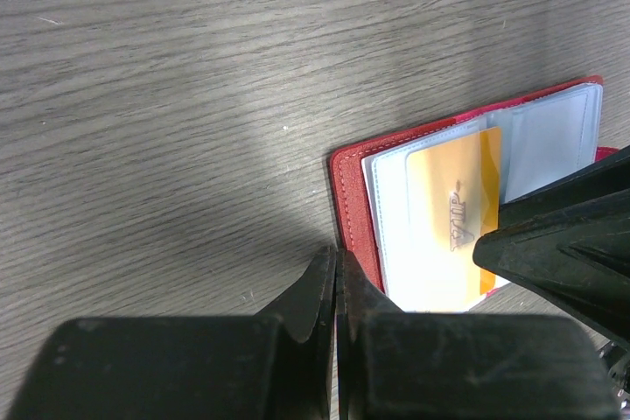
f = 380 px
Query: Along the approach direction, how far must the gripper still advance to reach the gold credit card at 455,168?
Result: 34 millimeters
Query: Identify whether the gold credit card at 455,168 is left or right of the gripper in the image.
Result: right
